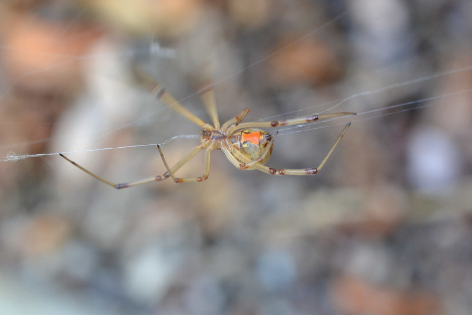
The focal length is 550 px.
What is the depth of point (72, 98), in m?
0.089
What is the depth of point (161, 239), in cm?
8.5
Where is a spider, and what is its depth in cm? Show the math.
Location: (225, 140)
Endpoints: (59, 154), (345, 130)
Size in the image = √((345 - 59)² + (154 - 130)²) = 287 px
Actual size ≈ 3.5 cm
Depth = focal length × actual size / size in the image = 550 × 3.5 / 287 = 6.7 cm
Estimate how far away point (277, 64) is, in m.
0.091
